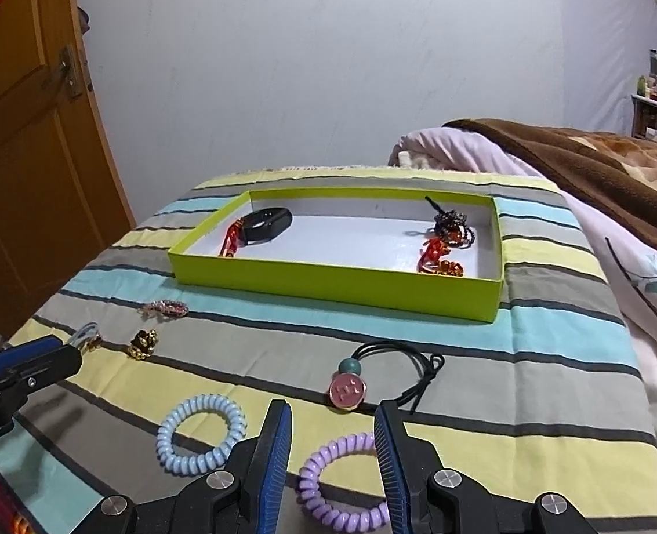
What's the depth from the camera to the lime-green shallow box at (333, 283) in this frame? 252 millimeters
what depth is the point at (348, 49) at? 1200 millimeters
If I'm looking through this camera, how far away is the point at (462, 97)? 1357 millimeters
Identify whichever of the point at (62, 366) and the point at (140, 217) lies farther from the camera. The point at (140, 217)
